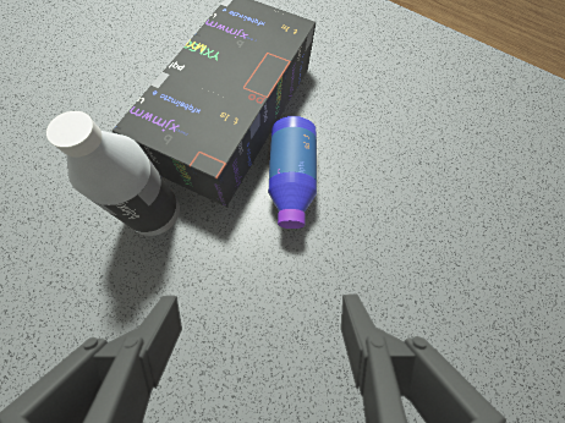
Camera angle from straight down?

21°

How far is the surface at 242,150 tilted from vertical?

1°

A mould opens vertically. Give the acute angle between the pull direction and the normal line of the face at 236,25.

0°

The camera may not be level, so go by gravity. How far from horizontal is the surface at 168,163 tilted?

89°

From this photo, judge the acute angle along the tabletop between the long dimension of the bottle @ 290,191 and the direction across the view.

88°

